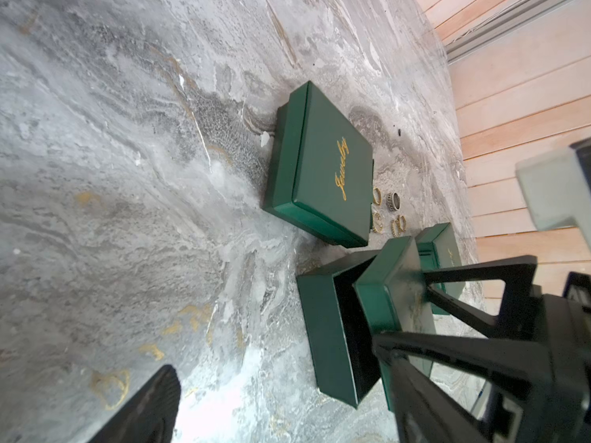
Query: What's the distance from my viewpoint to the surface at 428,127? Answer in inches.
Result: 18.6
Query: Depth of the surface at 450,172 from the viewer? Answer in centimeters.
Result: 53.4
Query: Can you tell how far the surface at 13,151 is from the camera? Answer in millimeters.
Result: 94
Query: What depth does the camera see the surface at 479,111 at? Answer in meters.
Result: 0.660
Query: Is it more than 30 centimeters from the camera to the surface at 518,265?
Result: No.
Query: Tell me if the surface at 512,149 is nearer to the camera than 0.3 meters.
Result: No.
